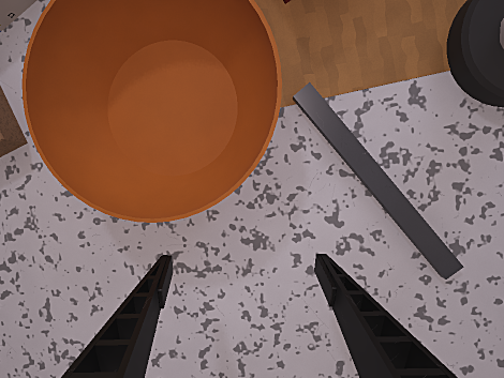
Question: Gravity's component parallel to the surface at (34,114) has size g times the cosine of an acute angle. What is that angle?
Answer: 8°

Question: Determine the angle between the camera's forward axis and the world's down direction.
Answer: 2°

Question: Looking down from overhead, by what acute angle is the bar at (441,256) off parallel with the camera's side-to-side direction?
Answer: 50°

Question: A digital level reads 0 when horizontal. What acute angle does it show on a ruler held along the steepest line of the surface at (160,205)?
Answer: 65°

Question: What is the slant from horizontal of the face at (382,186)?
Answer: 0°

